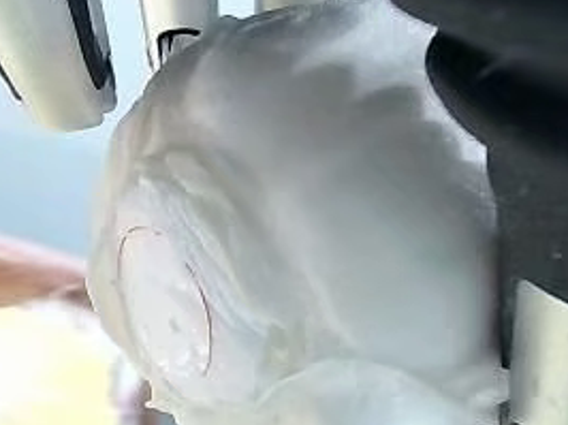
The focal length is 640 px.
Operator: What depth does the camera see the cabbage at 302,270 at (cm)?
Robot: 9.3 cm.
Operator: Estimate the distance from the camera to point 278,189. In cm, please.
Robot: 9.5 cm.
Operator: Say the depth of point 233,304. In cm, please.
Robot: 9.8 cm.
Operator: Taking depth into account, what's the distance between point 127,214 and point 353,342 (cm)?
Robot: 4.3 cm.
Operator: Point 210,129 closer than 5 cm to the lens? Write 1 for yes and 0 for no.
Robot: 0
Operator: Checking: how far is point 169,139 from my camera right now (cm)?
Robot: 10.3 cm.
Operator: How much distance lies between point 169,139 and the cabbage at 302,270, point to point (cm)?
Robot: 3.1 cm.
